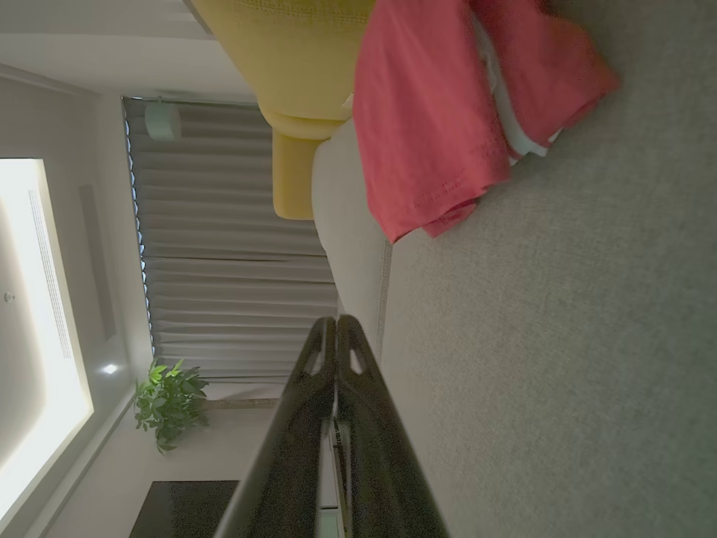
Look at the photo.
### How far back from the lens is the point at (2, 137), in meters? Digits only.
2.25

### What's the 3D distance the point at (55, 509) to the point at (95, 148), in meters? Digits only.
3.14

### For my depth test, please say which of the point at (95, 148) and the point at (478, 249) is the farther object.
point at (95, 148)

### Range to the point at (231, 90), in meters? Digits only.
2.87

### how far away is the point at (547, 122) from the camera in this shot
Report lengths in meters. Digits only.
0.15

### Judging from the image, how far is the point at (231, 90) from the point at (226, 420), in meters? Digits only.
3.05

